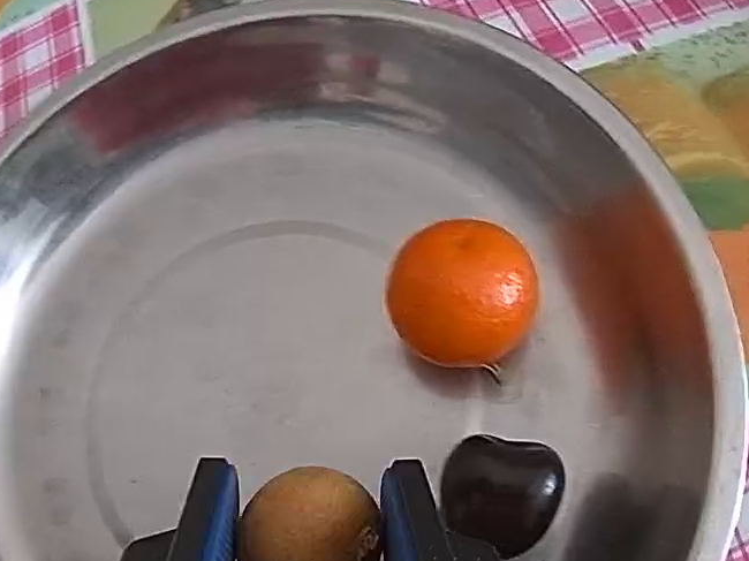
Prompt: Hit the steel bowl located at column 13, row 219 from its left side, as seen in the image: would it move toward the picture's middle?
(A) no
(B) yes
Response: (B)

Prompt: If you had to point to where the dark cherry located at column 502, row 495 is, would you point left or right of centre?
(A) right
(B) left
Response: (A)

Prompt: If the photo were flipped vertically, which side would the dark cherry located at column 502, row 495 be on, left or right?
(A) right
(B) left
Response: (A)

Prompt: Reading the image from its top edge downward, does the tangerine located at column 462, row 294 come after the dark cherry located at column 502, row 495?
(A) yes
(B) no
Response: (B)

